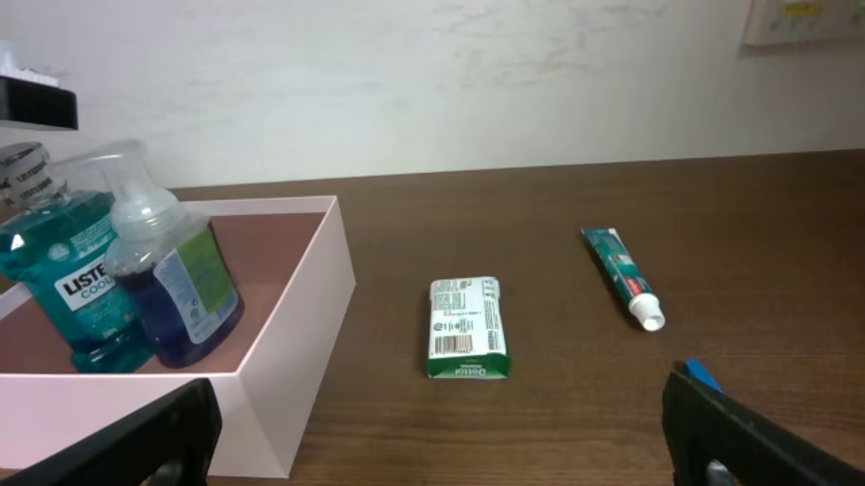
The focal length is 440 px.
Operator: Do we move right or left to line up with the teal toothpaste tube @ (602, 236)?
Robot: Right
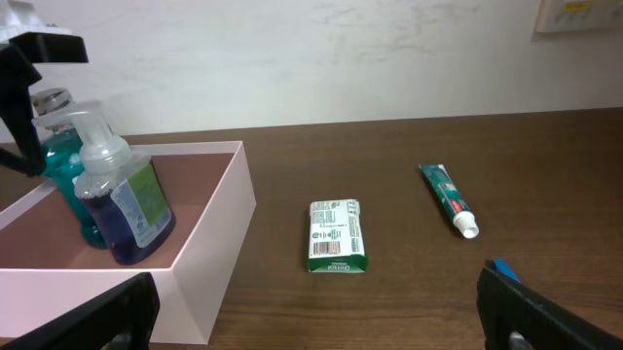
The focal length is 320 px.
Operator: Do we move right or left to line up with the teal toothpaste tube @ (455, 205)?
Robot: Right
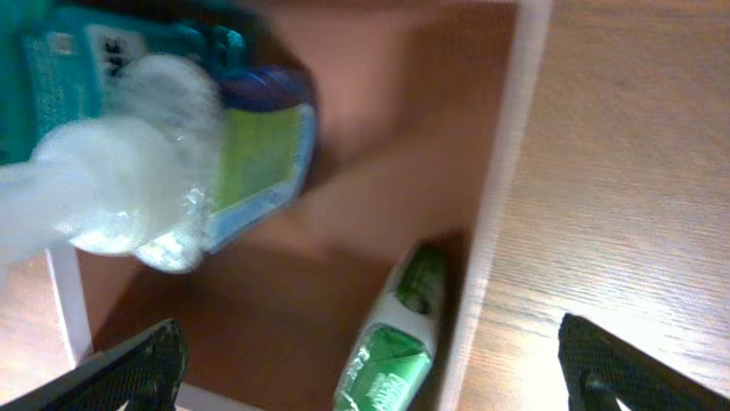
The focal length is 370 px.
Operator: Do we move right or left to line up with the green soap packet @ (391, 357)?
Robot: Right
